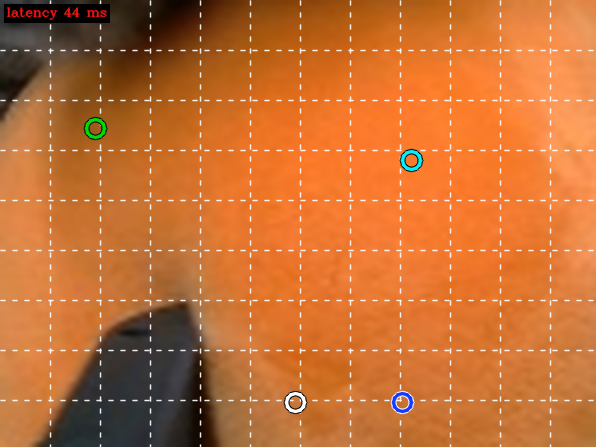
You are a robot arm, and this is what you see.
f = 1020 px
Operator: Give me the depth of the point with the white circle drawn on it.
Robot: 8.1 centimeters.
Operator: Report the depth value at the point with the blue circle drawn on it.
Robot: 7.9 centimeters.
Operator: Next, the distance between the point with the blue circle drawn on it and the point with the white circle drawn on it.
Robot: 0.9 centimeters.
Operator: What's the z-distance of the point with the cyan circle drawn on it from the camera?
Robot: 8.3 centimeters.
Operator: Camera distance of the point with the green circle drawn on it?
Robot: 10.0 centimeters.
